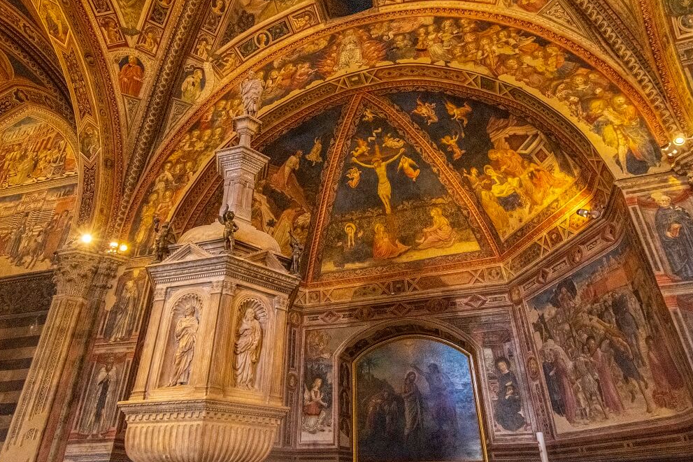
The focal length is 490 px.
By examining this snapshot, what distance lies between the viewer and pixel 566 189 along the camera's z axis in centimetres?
888

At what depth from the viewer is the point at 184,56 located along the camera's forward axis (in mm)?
9212

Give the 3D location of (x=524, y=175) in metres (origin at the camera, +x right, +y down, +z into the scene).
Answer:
(3.54, -1.10, 9.76)

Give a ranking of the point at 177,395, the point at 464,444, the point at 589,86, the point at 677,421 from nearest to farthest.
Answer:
the point at 177,395, the point at 677,421, the point at 589,86, the point at 464,444

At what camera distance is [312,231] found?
11740 millimetres

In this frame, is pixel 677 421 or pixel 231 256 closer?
pixel 231 256

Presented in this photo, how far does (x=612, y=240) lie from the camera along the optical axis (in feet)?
25.3

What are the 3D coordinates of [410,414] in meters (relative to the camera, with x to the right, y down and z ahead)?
(1.36, 3.87, 10.50)

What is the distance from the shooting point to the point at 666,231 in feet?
21.2

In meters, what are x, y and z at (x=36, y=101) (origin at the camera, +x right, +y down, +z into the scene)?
(-7.80, -3.25, 12.00)

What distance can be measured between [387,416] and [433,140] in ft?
20.1

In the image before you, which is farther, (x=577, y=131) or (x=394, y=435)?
(x=394, y=435)

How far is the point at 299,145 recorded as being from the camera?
439 inches

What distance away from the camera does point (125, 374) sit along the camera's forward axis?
25.6ft

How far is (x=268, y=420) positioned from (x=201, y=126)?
6.87 m

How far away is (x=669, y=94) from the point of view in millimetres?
6906

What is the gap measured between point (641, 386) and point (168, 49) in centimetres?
963

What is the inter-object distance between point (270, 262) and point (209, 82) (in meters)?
5.94

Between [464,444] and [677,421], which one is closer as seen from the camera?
[677,421]

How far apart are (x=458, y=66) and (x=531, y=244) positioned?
3741 mm

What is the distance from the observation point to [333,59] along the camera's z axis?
9734mm

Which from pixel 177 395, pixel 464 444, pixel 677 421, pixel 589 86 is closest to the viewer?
pixel 177 395

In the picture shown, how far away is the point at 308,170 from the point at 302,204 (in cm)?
83
